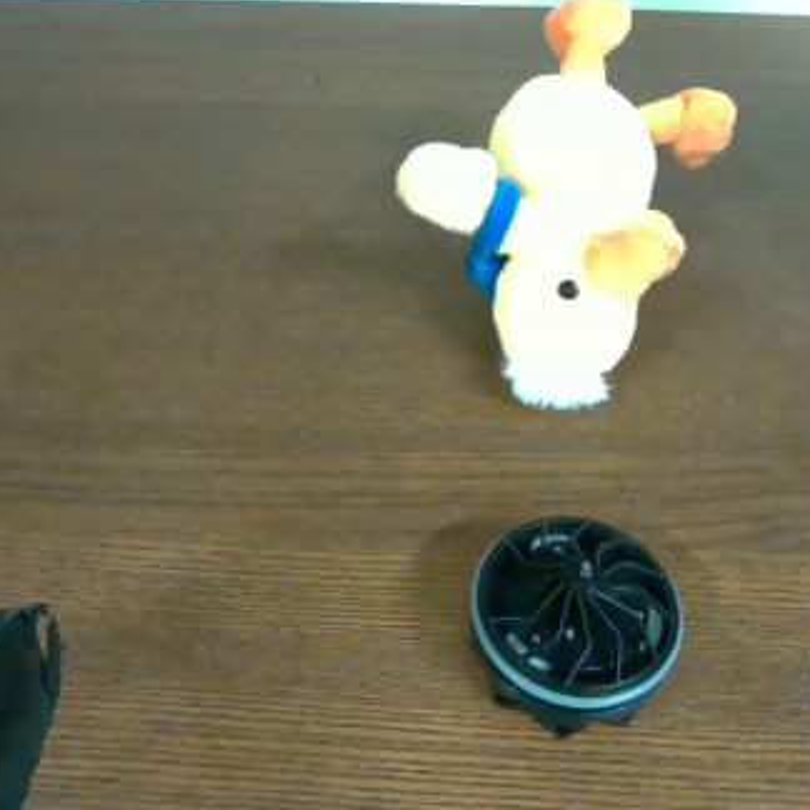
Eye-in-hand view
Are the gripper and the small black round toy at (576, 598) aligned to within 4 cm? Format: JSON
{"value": false}
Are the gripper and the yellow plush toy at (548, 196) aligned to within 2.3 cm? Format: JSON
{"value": false}
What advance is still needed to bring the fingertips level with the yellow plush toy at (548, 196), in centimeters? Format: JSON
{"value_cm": 20.1}
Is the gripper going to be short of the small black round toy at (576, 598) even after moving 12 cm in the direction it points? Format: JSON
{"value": false}
